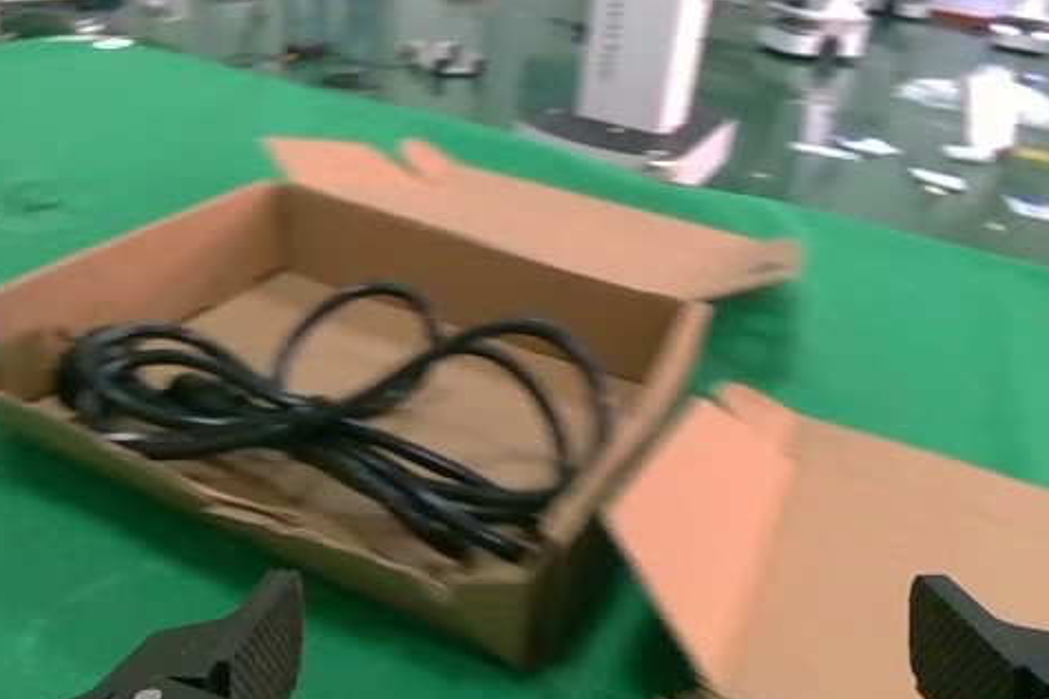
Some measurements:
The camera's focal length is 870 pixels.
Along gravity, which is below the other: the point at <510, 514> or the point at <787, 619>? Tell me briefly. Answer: Of the point at <510, 514> and the point at <787, 619>, the point at <510, 514> is lower.
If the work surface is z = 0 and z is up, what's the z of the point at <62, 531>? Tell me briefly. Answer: The point at <62, 531> is 0.0 centimeters above the work surface.
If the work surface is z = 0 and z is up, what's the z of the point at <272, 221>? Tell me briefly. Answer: Relative to the work surface, the height of the point at <272, 221> is 3.0 centimeters.
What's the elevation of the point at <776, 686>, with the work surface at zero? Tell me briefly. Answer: The point at <776, 686> is 5.2 centimeters above the work surface.
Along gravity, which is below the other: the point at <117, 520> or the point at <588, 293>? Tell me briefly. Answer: Of the point at <117, 520> and the point at <588, 293>, the point at <117, 520> is lower.
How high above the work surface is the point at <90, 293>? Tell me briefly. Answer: Relative to the work surface, the height of the point at <90, 293> is 3.7 centimeters.
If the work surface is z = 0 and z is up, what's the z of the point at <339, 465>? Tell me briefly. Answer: The point at <339, 465> is 2.3 centimeters above the work surface.
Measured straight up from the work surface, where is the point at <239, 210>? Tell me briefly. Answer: Measured up from the work surface, the point at <239, 210> is at 4.4 centimeters.
